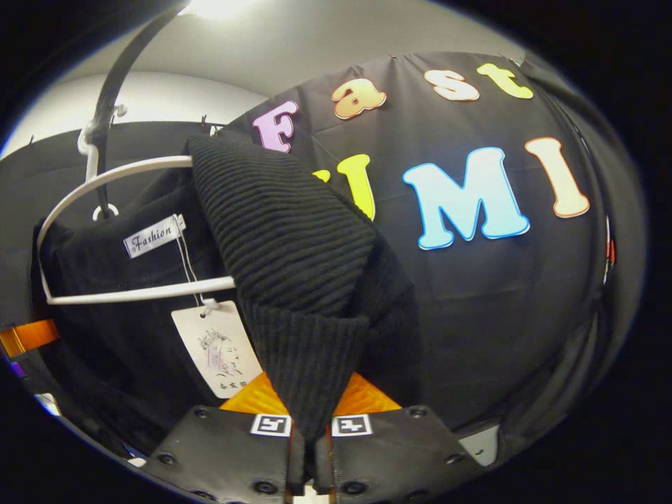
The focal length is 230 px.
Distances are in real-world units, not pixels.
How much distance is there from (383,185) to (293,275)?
2.357ft

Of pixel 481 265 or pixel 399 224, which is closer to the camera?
pixel 481 265

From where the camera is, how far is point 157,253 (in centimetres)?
10.8

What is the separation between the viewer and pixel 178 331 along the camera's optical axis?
0.115 metres

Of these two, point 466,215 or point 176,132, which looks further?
point 176,132

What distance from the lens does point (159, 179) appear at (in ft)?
0.349

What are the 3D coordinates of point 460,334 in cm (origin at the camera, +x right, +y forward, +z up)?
(40.2, 58.8, -28.9)

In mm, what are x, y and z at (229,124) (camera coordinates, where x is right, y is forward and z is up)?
(-630, 1074, 915)

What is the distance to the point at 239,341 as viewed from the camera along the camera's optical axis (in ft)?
0.393

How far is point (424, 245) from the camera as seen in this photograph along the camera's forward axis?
65.4cm

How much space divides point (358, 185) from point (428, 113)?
0.413m

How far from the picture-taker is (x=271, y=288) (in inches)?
2.56

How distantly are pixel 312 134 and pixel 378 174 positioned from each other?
38.0 centimetres

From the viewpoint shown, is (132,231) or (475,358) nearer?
(132,231)

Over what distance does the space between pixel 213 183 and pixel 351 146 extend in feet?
2.672

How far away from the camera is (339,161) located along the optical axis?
0.790m

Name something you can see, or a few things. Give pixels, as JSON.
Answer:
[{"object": "white hanger", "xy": [127, 294]}, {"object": "black garment", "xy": [288, 237]}]

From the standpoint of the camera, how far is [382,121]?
68.7 cm
